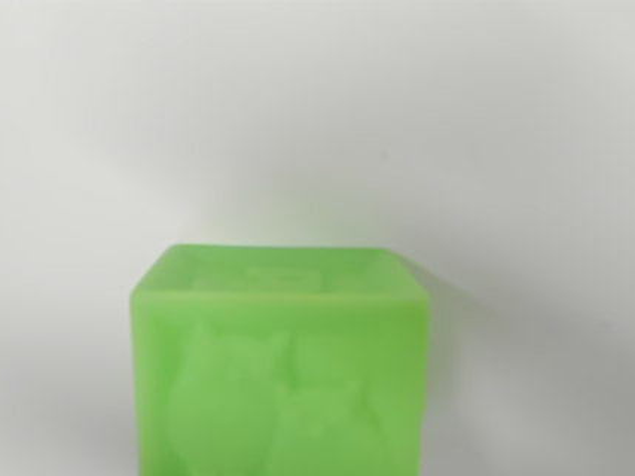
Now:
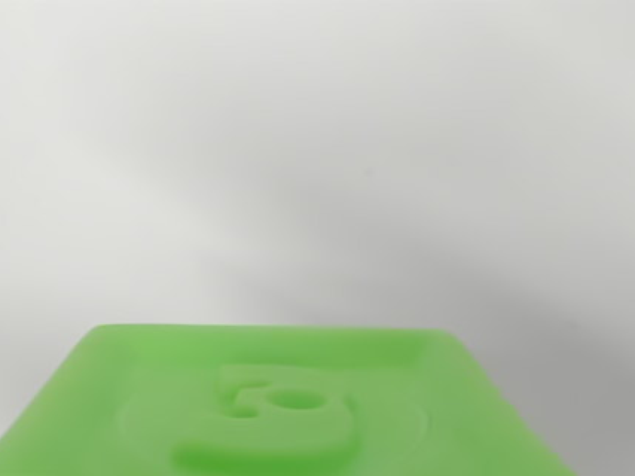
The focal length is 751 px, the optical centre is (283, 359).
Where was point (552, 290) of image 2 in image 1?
[586, 289]
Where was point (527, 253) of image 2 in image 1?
[559, 248]
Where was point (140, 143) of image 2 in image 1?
[131, 125]
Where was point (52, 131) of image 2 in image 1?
[34, 112]
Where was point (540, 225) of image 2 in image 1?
[574, 217]
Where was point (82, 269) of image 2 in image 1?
[68, 265]
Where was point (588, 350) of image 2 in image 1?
[624, 355]
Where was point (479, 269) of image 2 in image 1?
[506, 266]
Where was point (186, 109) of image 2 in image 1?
[182, 87]
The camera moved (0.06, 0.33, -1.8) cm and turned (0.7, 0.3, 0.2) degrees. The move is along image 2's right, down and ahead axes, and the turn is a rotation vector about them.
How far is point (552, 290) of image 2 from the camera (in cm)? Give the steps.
In image 1: (586, 289)
Lens distortion: small
Corrected for the turn = (586, 289) rotated by (-0.7, -0.3, -0.2) degrees = (581, 297)
Shift in x = 581 − 552 = 29 px
Pixels from centre = 581 − 283 = 298 px
Depth = (focal length × move right − pixels from centre × move ahead) / shift = (751 × 0.06 − 298 × (-1.8)) / 29 = (45.06 − (-536.4)) / 29 = 581.46 / 29 = 20.1 cm
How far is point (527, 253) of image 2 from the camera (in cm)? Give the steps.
In image 1: (559, 248)
Lens distortion: small
Corrected for the turn = (559, 248) rotated by (-0.7, -0.3, -0.2) degrees = (554, 257)
Shift in x = 554 − 527 = 27 px
Pixels from centre = 554 − 283 = 271 px
Depth = (focal length × move right − pixels from centre × move ahead) / shift = (751 × 0.06 − 271 × (-1.8)) / 27 = (45.06 − (-487.8)) / 27 = 532.86 / 27 = 19.7 cm
